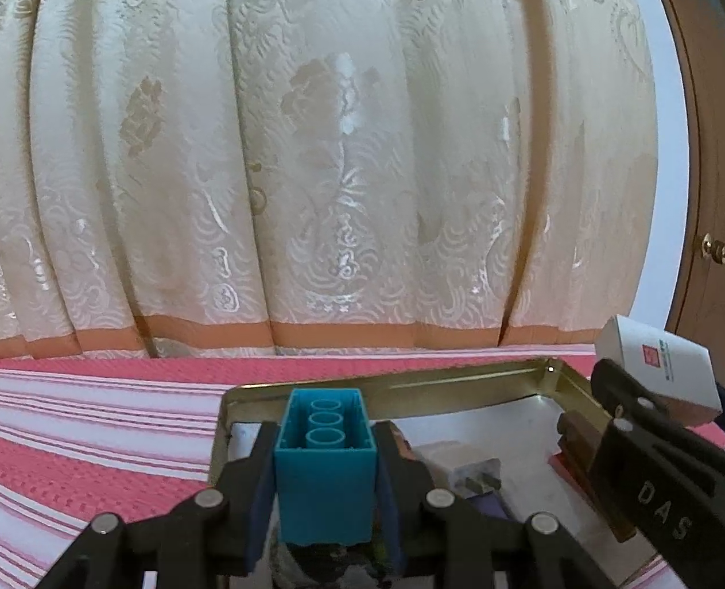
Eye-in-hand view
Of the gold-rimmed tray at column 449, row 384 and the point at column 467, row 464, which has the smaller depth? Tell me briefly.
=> Should be the point at column 467, row 464.
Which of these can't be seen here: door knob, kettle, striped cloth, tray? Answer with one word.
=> Kettle
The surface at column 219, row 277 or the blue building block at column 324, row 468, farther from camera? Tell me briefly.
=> It's the surface at column 219, row 277.
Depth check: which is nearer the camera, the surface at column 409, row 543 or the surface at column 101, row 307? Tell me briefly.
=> It's the surface at column 409, row 543.
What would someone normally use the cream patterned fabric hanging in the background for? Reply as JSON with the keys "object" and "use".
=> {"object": "curtain", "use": "covering a window or opening for privacy and to block light"}
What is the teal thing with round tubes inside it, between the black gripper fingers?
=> a toy building brick
